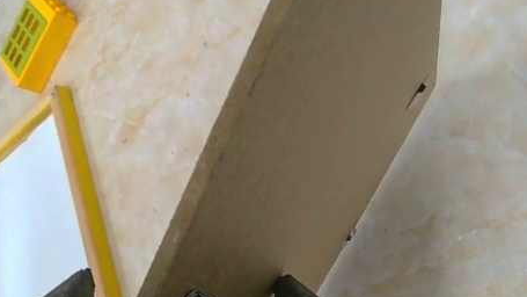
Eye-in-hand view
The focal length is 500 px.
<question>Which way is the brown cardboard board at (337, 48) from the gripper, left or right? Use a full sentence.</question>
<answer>With respect to the fingers, the brown cardboard board at (337, 48) is located on the right.</answer>
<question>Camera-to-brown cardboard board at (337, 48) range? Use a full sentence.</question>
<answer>The z-distance from the camera to the brown cardboard board at (337, 48) is 12.0 centimetres.</answer>
